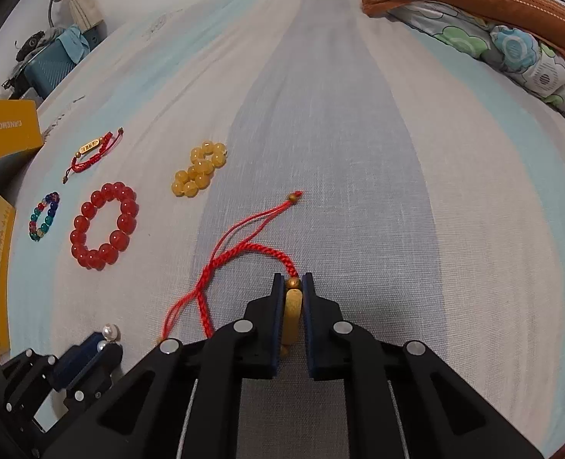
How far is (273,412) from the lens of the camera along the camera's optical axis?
0.302ft

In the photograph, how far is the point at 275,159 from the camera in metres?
0.161

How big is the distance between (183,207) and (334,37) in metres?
0.376

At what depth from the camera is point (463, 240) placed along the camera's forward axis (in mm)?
120

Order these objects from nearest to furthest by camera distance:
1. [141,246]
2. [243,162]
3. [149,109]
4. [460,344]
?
[460,344]
[141,246]
[243,162]
[149,109]

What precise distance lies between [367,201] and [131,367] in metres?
0.179

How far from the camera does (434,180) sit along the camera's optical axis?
0.143m

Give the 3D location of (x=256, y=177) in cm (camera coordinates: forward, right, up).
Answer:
(15.5, -1.7, 3.5)

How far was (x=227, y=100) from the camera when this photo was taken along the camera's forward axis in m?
0.206

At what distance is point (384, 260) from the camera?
122 millimetres

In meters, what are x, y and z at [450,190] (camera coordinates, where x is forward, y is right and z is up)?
(0.138, 0.121, 0.028)

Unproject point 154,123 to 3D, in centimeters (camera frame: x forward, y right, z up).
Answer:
(20.4, -13.5, 10.9)

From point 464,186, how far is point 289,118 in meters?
0.151

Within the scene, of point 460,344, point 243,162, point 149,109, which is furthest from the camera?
point 149,109

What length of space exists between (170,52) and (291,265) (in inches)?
19.63

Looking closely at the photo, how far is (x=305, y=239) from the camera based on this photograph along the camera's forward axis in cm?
13.1

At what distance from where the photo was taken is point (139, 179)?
0.167 m

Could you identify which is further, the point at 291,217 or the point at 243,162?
the point at 243,162

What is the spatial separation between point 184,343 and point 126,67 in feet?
1.954

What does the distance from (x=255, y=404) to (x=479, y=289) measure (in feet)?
0.471

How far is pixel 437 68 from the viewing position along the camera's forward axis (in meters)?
0.245

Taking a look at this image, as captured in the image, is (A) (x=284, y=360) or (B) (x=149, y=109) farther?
(B) (x=149, y=109)

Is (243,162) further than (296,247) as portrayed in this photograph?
Yes
